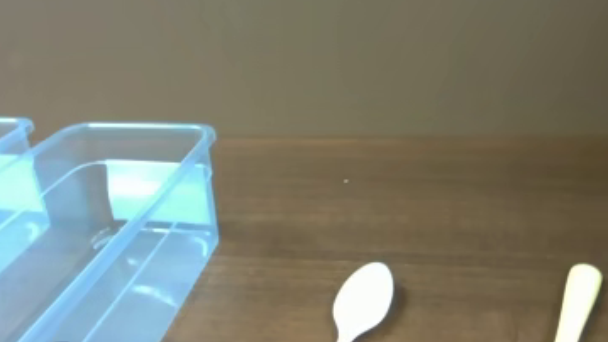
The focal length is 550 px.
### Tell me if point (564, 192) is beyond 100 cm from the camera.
no

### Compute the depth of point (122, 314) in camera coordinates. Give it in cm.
about 34.9 cm

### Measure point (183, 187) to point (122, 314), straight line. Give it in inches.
about 4.7 in

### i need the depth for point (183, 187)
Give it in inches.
about 17.3 in

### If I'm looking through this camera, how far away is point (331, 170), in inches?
about 22.4 in

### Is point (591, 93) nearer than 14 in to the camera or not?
no

